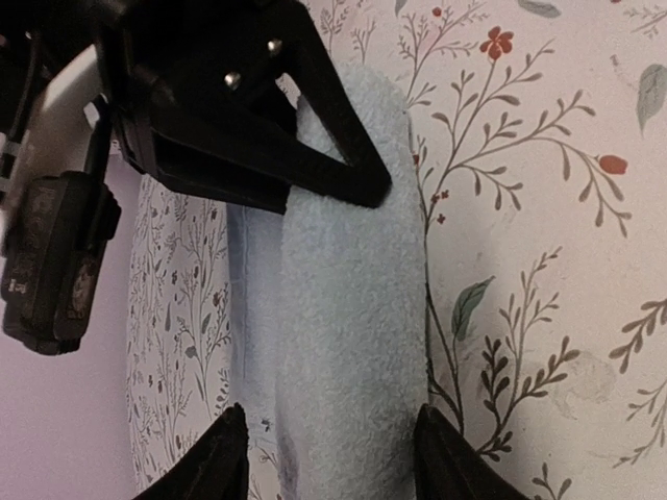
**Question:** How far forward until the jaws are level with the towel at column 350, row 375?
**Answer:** Roughly 1.7 cm.

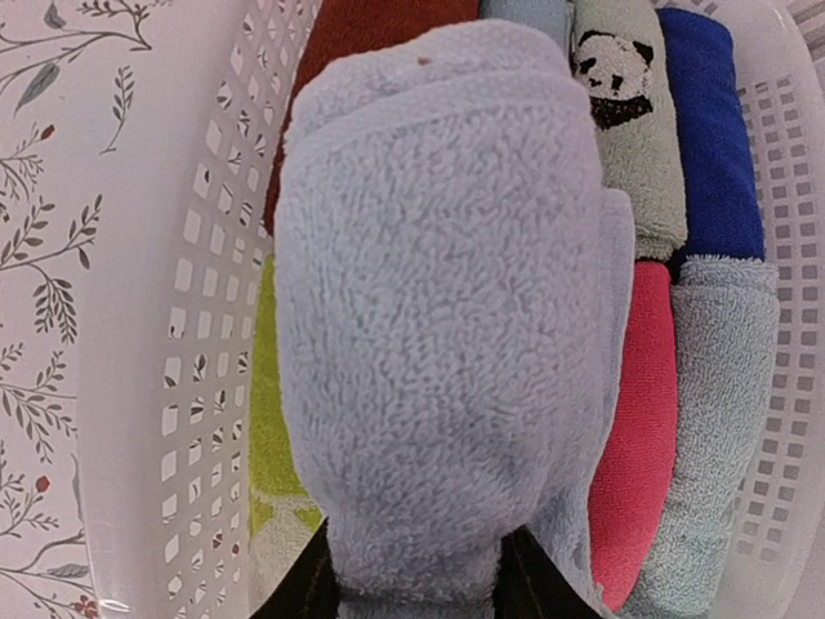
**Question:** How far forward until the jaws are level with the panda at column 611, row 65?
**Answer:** Roughly 11.4 cm.

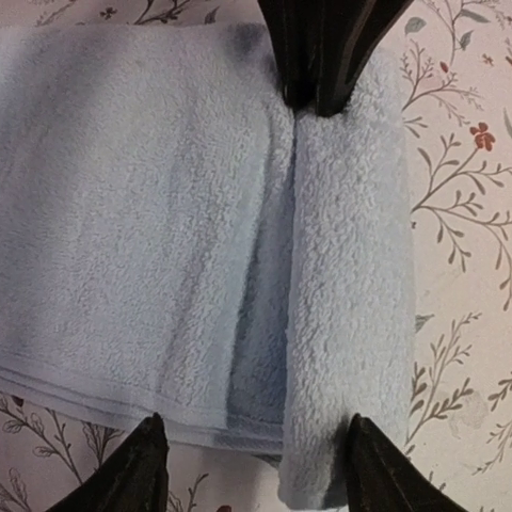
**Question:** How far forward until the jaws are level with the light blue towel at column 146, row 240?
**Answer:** Roughly 5.7 cm.

